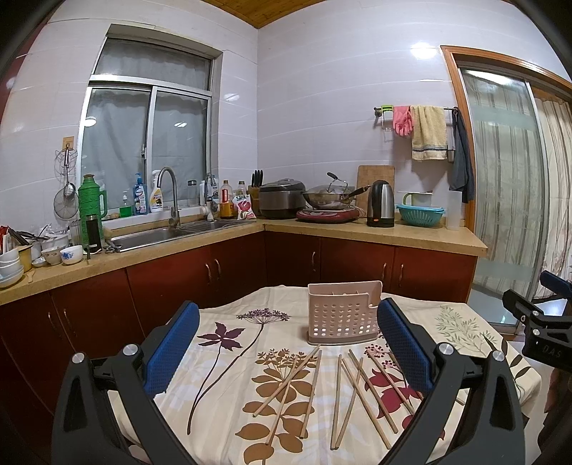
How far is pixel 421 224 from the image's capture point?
1030 millimetres

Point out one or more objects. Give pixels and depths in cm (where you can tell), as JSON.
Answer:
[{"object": "pink perforated utensil holder", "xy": [341, 315], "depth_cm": 48.2}, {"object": "flowered tablecloth", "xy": [229, 361], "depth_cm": 44.6}, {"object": "stone counter", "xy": [375, 233], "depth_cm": 90.6}, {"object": "sink", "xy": [161, 236]}]

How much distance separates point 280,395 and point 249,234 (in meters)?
0.90

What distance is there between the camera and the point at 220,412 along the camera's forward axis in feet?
0.98

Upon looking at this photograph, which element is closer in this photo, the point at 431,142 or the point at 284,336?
the point at 284,336

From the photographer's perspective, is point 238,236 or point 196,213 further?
point 196,213

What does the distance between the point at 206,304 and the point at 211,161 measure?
120.4 centimetres

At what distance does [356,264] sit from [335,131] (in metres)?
1.04

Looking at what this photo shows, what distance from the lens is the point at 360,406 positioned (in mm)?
305

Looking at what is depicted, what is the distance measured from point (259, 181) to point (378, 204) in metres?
0.89

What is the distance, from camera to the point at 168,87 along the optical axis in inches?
46.79

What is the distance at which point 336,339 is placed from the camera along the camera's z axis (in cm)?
50.1

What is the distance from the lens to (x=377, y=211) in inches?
39.69

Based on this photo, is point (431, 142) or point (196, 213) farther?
point (196, 213)

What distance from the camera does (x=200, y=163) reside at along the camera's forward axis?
5.409 ft

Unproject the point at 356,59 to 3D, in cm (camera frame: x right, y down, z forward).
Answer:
(52.7, -137.6, 118.3)

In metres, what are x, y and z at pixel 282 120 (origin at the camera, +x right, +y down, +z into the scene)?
(-0.044, -1.044, 1.697)

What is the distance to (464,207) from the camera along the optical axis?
1.02 meters
